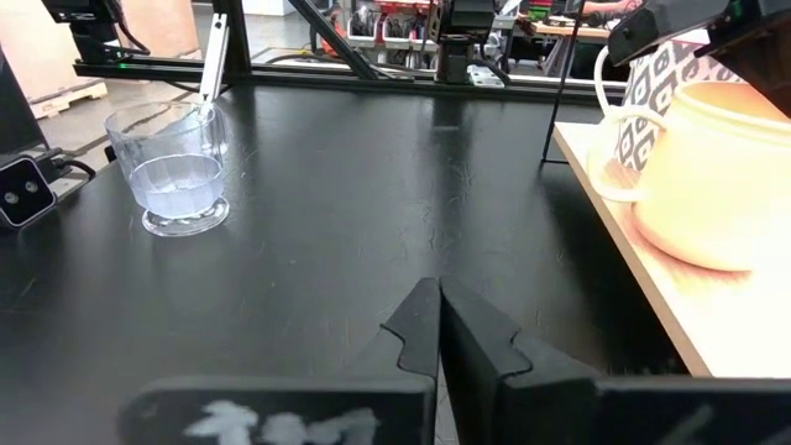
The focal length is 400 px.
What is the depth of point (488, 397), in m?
0.064
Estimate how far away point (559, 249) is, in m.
0.326
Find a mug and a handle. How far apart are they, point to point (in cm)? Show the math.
Mug: at (710, 195), depth ≈ 20.6 cm
Handle: at (622, 195), depth ≈ 25.3 cm
Difference in the image plane ≈ 1.9 cm
Depth difference = 25.3 − 20.6 = 4.7 cm
Distance = √(difference in the image plane² + depth difference²) = √(1.9² + 4.7²) = 5.1 cm
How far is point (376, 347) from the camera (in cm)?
6.7
